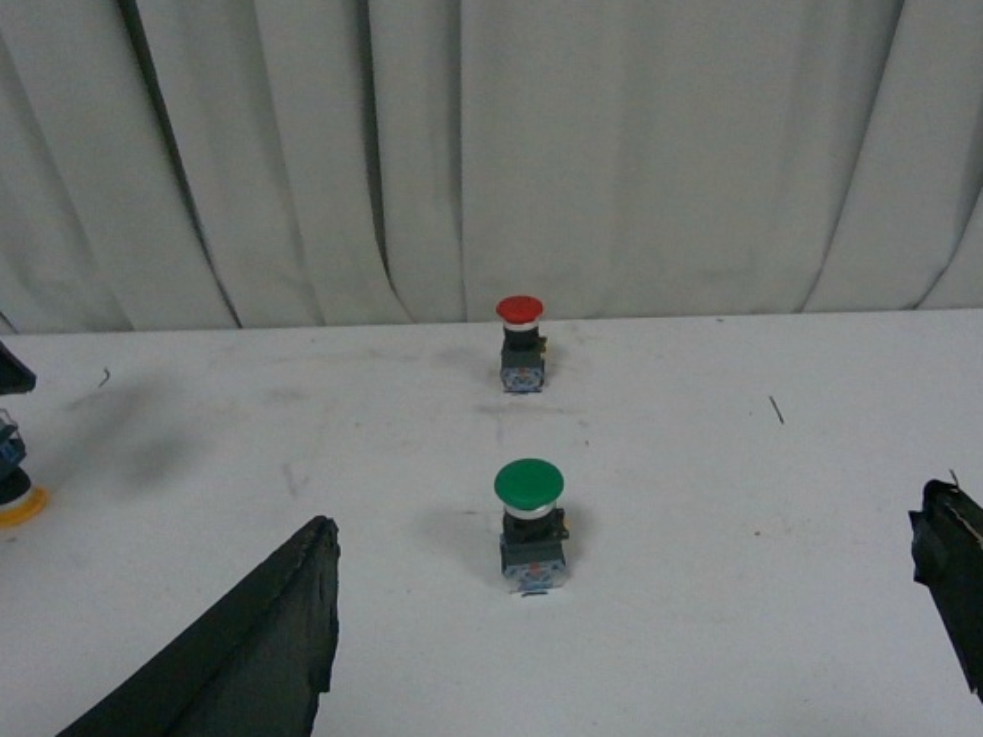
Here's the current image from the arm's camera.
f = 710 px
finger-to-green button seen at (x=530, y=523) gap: 29.9 cm
